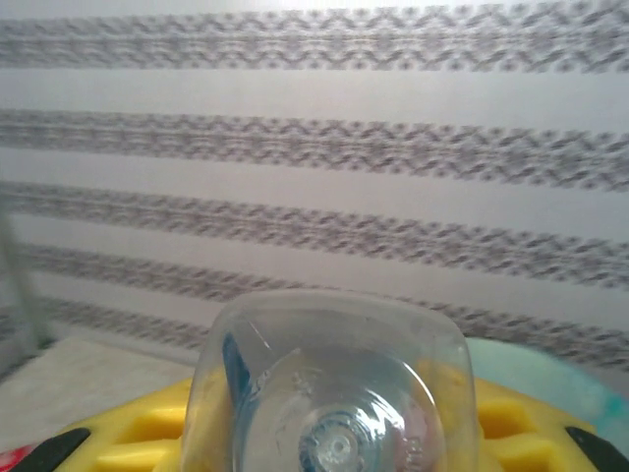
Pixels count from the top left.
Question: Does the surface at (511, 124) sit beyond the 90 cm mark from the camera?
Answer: No

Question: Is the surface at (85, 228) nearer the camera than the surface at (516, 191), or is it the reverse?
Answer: The surface at (516, 191)

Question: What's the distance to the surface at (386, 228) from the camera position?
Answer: 57.6 cm

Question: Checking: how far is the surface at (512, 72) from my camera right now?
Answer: 45.2 cm

